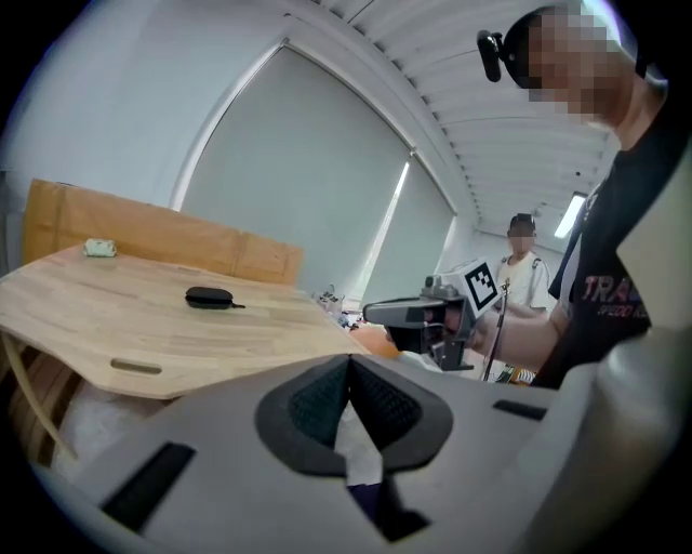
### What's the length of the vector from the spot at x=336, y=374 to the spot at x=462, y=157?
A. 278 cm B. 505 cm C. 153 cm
A

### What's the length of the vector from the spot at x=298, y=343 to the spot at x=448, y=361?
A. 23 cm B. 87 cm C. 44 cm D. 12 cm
C

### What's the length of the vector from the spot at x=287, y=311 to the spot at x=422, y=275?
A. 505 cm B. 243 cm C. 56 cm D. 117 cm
B

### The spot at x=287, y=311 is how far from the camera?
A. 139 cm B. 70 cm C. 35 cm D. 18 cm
B

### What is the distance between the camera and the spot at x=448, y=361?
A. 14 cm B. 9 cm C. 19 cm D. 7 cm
C

